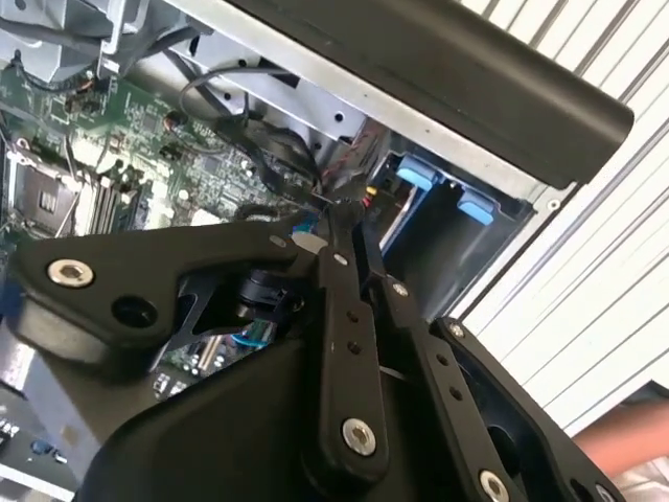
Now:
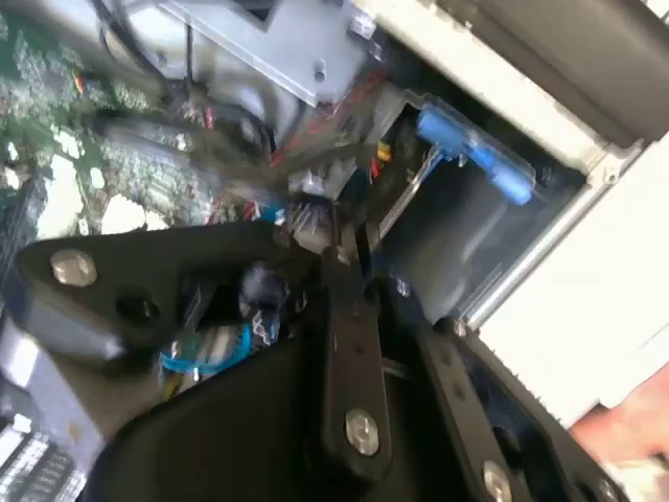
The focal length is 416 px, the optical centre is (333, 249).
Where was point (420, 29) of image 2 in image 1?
[387, 111]
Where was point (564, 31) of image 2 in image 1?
[496, 104]
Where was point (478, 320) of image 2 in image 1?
[459, 313]
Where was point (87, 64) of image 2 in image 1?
[172, 105]
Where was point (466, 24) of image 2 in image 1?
[420, 105]
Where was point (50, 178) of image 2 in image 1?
[150, 192]
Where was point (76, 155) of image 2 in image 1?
[167, 174]
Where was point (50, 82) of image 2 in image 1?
[147, 120]
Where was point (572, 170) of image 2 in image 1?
[520, 200]
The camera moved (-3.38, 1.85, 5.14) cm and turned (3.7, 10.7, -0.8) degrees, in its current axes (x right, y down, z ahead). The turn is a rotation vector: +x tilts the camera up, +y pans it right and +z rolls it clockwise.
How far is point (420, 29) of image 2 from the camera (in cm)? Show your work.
Same point in image 1: (387, 111)
Lens distortion: small
Without the rotation = (387, 111) rotated by (-3.7, -10.7, 0.8) degrees = (310, 141)
Parallax in y = 141 − 29 = 112 px
Pixels from centre = 141 − 249 = -108 px
Depth = (focal length × move down − pixels from centre × move ahead) ÷ parallax = (416 × 1.85 − (-108) × 5.14) ÷ 112 = (769.6 − (-555.12)) ÷ 112 = 1324.72 ÷ 112 = 11.8 cm
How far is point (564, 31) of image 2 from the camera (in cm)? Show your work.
Same point in image 1: (496, 104)
Lens distortion: small
Without the rotation = (496, 104) rotated by (-3.7, -10.7, 0.8) degrees = (411, 142)
Parallax in x = 411 − 564 = -153 px
Pixels from centre = 411 − 333 = 78 px
Depth = (focal length × move right − pixels from centre × move ahead) ÷ parallax = (416 × (-3.38) − 78 × 5.14) ÷ (-153) = (-1406.08 − 400.92) ÷ (-153) = -1807 ÷ (-153) = 11.8 cm
